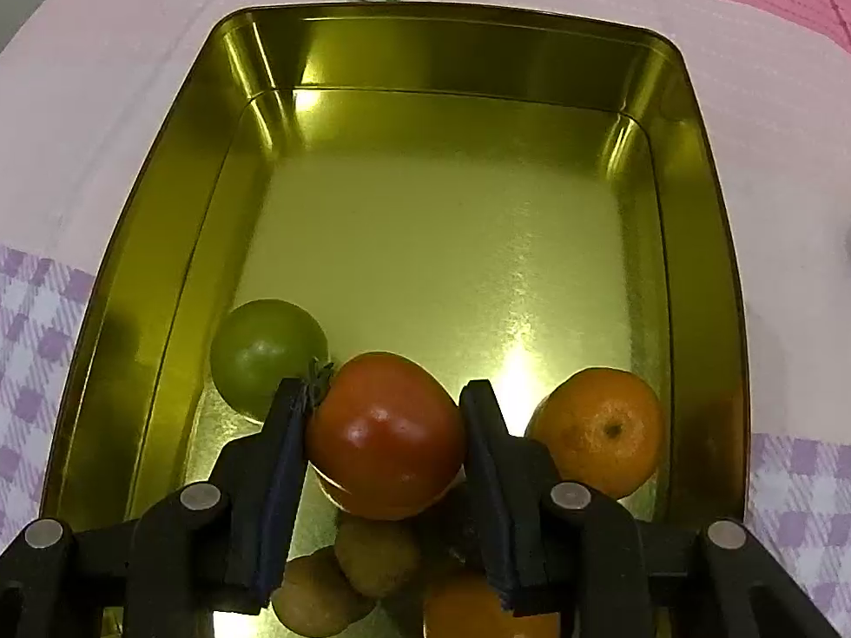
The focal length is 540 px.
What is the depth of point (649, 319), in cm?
16.9
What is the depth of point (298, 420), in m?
0.106
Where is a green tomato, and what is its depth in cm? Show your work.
Position in the image: (265, 353)
Opposite edges: (216, 391), (306, 312)
Size in the image = sqrt((306 - 216)^2 + (391 - 312)^2) = 120 px
Physical size ≈ 3.4 cm
Depth = focal length * physical size / size in the image = 540 * 3.4 / 120 = 15.3 cm
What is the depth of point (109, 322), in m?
0.142
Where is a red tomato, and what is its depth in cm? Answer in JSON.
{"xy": [385, 433], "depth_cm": 10.0}
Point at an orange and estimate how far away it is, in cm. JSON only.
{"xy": [491, 635], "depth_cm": 10.5}
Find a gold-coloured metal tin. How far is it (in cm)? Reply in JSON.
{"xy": [702, 224], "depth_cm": 14.4}
